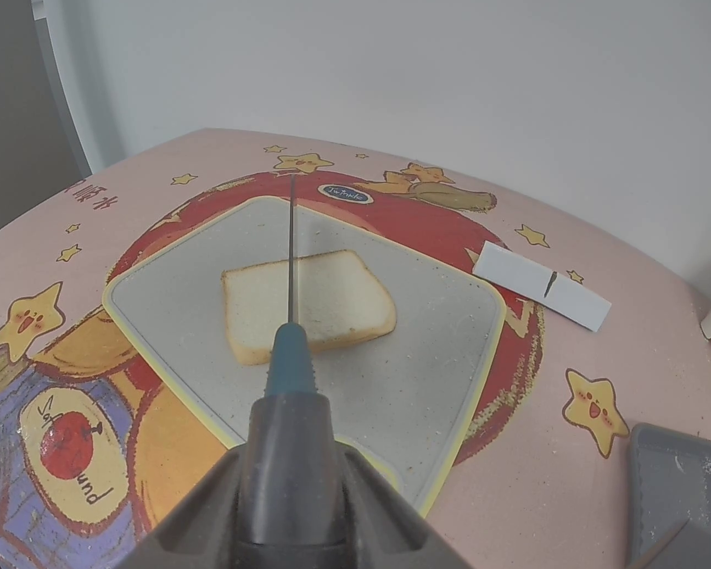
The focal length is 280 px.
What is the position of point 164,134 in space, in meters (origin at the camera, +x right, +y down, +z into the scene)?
(-0.487, -0.416, 0.600)

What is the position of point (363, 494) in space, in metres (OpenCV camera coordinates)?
(0.004, 0.051, 0.061)

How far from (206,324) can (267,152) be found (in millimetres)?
348

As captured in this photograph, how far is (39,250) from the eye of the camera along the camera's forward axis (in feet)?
0.650

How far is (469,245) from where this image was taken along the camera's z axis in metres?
0.271

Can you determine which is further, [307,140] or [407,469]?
[307,140]

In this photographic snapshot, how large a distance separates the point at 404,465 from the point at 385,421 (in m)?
0.024

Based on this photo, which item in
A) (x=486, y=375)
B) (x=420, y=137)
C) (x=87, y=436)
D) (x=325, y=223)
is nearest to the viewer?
(x=87, y=436)

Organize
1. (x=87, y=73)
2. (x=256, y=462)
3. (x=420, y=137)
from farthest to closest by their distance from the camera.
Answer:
(x=87, y=73) > (x=420, y=137) > (x=256, y=462)

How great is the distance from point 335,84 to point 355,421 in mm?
476

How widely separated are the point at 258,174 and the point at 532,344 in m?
0.349

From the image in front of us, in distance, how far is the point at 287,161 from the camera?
0.389 metres

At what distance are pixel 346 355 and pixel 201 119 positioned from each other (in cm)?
65.4

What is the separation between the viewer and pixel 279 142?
456 mm

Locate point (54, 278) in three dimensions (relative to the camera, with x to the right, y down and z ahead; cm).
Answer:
(-27.6, -1.0, 17.3)

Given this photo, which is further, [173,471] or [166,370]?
[166,370]

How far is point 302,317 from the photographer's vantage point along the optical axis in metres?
0.164

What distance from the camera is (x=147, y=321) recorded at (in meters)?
0.157

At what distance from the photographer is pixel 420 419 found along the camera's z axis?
13.9 centimetres

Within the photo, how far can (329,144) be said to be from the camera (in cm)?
46.2

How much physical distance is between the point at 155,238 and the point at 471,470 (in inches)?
11.92

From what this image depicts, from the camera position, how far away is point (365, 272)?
19.8 cm

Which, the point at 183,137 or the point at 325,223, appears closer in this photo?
the point at 325,223
